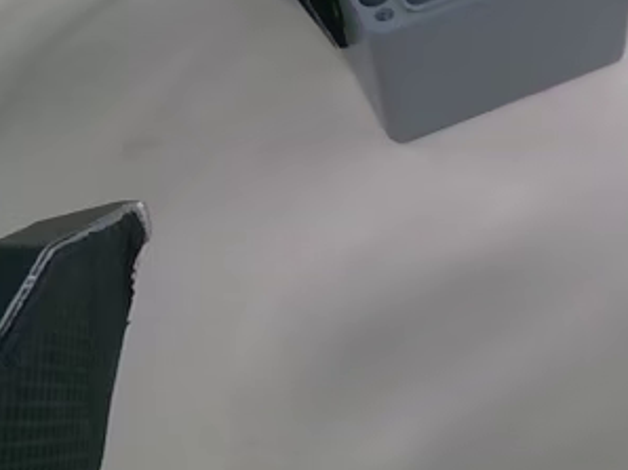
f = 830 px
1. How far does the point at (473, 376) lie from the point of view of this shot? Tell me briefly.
The camera is separated from the point at (473, 376) by 6.9in.
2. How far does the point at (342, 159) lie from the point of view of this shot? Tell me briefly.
The camera is separated from the point at (342, 159) by 8.7in.
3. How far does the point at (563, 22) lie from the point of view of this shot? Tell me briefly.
The camera is separated from the point at (563, 22) by 7.9in.
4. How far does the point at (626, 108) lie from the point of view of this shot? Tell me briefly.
The camera is separated from the point at (626, 108) by 8.2in.
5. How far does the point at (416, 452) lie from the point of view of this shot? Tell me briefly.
The camera is separated from the point at (416, 452) by 6.6in.
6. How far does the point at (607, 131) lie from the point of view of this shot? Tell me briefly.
The camera is separated from the point at (607, 131) by 8.1in.
